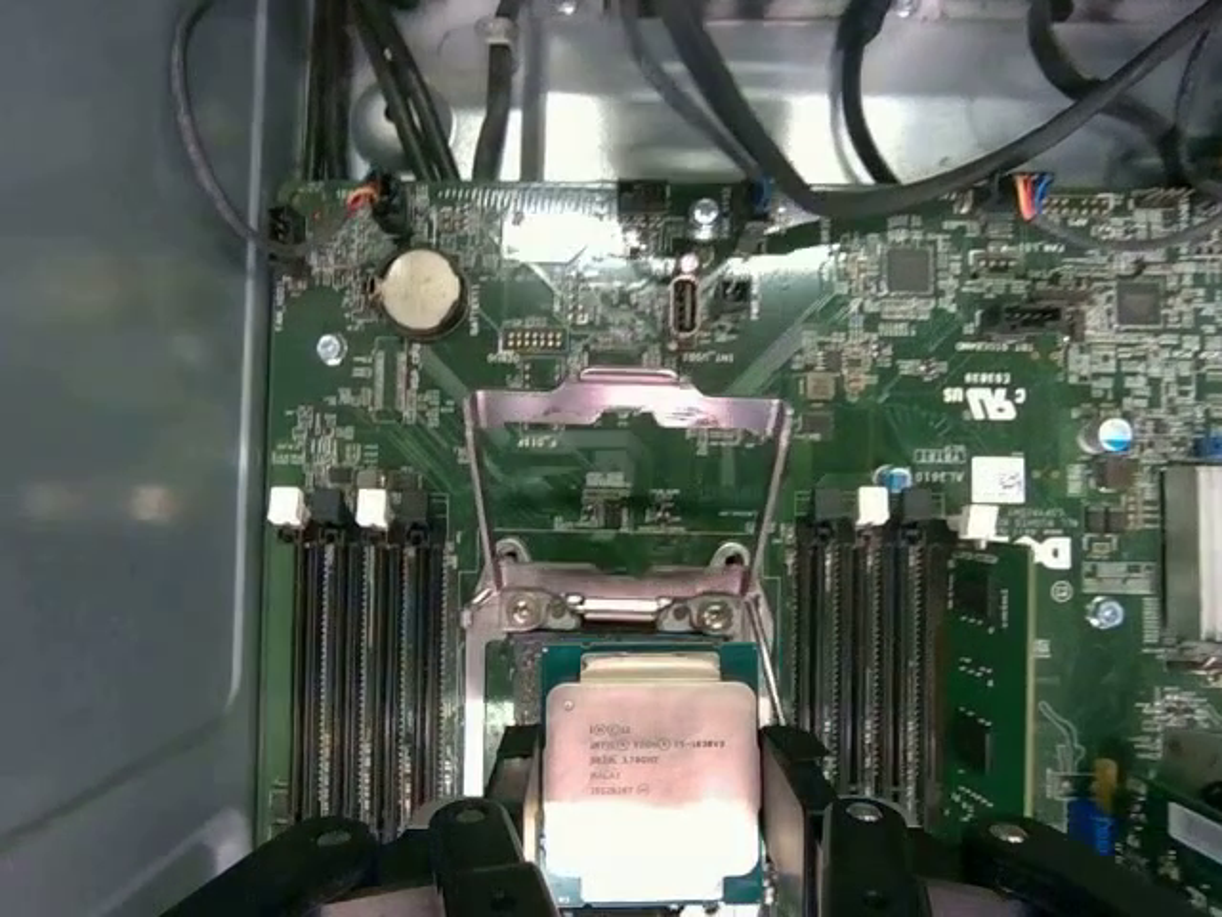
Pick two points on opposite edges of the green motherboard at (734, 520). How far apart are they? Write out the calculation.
Physical size ≈ 21.5 cm
Opposite edges: (280, 502), (1163, 537)
Apparent size = √((1163 - 280)² + (537 - 502)²) = 884 px
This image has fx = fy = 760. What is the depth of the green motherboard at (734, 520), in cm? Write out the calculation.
Distance from the camera = focal length · physical size / apparent size = 760 · 21.5 / 884 = 18.5 cm
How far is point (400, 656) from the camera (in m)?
0.188
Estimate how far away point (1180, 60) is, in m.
0.188
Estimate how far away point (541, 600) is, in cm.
18.4
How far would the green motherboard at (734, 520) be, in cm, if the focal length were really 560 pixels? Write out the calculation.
Distance from the camera = focal length · physical size / apparent size = 560 · 21.5 / 884 = 13.6 cm
